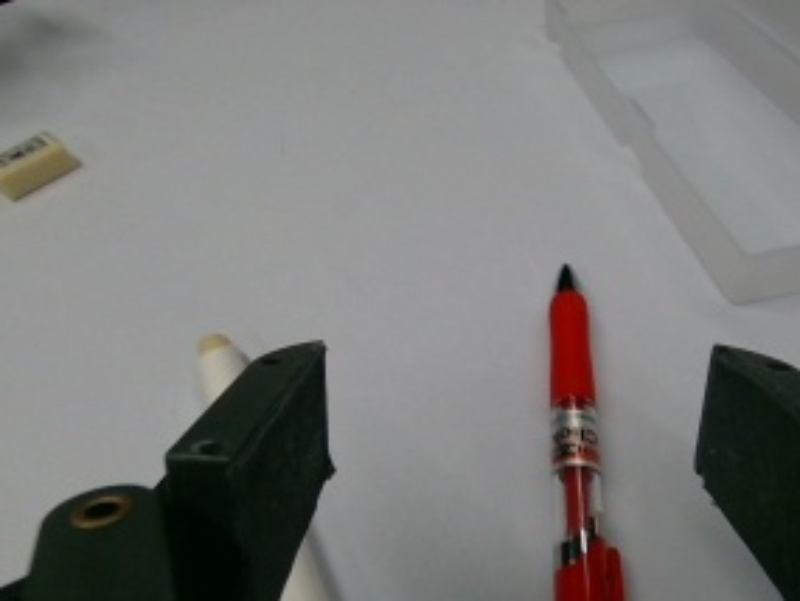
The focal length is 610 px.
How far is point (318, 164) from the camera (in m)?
0.262
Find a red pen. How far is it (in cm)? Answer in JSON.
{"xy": [579, 588], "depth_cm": 12.5}
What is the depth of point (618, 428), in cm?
15.8
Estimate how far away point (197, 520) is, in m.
0.066
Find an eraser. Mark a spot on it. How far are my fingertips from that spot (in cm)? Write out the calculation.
Where the fingertips would meet: at (502, 372), depth ~ 11.2 cm
Eraser: at (35, 161), depth ~ 27.4 cm
Ahead = object depth - fingertip depth = 27.4 - 11.2 = 16.2 cm
Right of the fingertips ~ -19.9 cm
Down from the fingertips ~ -8.6 cm
Distance = sqrt(ahead**2 + right**2 + down**2) = sqrt(16.2**2 + (-19.9)**2 + (-8.6)**2) = 27.1 cm
